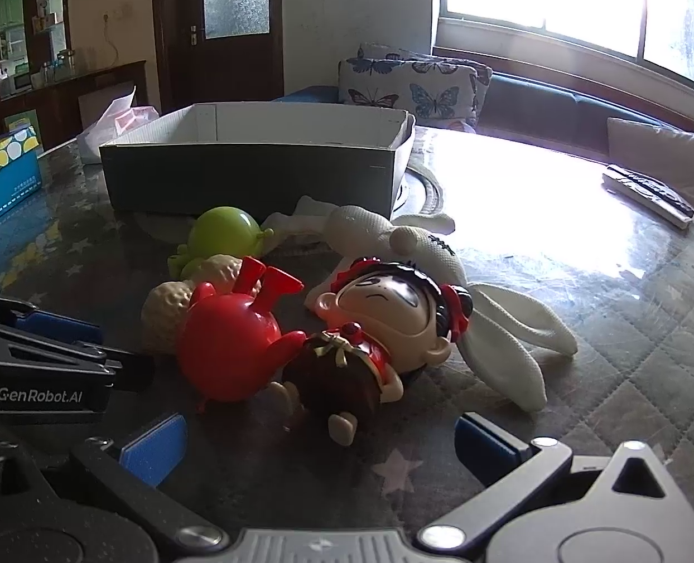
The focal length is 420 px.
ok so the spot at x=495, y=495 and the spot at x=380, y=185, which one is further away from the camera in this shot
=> Between the spot at x=495, y=495 and the spot at x=380, y=185, the greater distance from the camera belongs to the spot at x=380, y=185.
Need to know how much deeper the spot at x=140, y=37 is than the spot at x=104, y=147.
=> The depth gap between the spot at x=104, y=147 and the farther spot at x=140, y=37 is 68.7 inches.
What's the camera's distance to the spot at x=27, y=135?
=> In camera coordinates, the spot at x=27, y=135 has a depth of 16.1 inches.
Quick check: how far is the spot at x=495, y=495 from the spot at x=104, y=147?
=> The straight-line distance between the spot at x=495, y=495 and the spot at x=104, y=147 is 16.1 inches.
